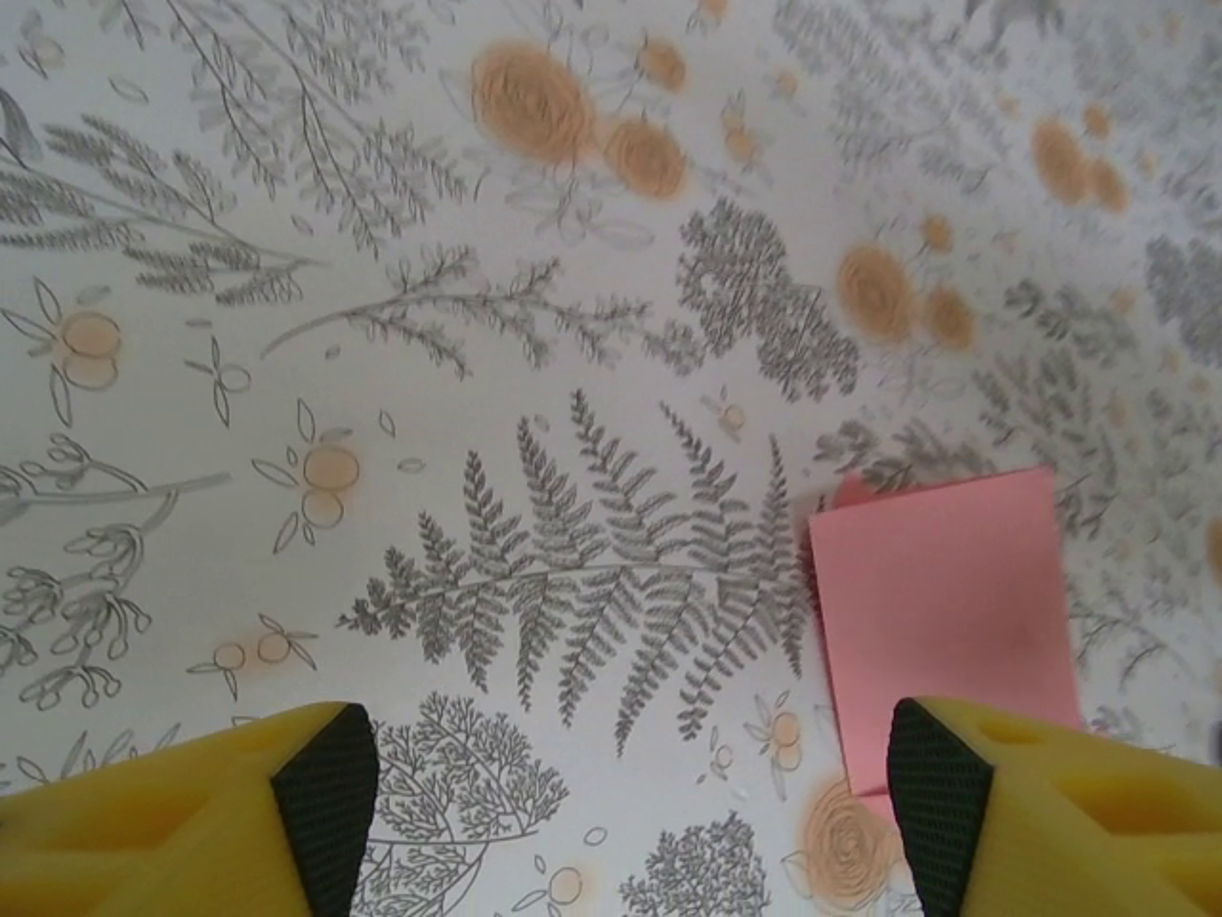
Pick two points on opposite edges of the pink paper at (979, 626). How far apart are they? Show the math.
True size ≈ 8.1 cm
Edges: (827, 644), (1066, 617)
Apparent size = √((1066 − 827)² + (644 − 617)²) = 241 px
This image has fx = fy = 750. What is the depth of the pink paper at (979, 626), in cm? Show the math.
Depth = focal length × true size / apparent size = 750 × 8.1 / 241 = 25.2 cm
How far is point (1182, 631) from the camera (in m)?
0.35
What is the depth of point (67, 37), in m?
0.17
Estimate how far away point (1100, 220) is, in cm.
38.4
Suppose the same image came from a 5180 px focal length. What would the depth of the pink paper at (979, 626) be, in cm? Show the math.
Depth = focal length × true size / apparent size = 5180 × 8.1 / 241 = 174.1 cm
